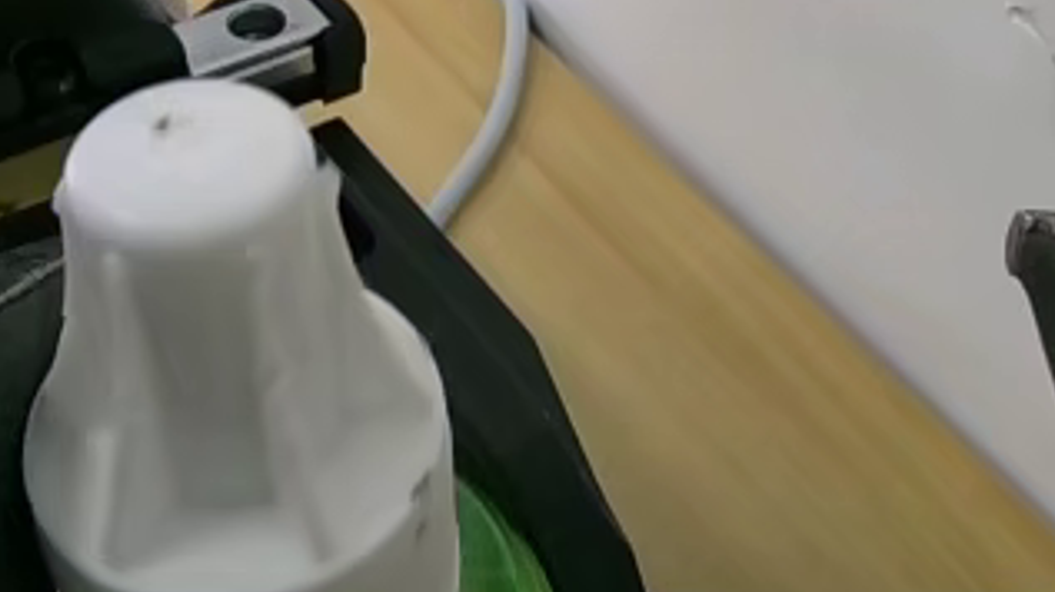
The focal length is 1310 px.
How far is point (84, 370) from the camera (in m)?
0.074
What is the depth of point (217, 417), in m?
0.073
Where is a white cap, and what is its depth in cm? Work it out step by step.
Pixel: (241, 437)
Edges: (29, 438), (444, 406)
Span in the image = sqrt((444 - 29)^2 + (438 - 406)^2) = 416 px
Real span: about 2.5 cm
Depth = focal length * real span / span in the image = 1310 * 2.5 / 416 = 7.9 cm
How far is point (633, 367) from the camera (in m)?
0.329
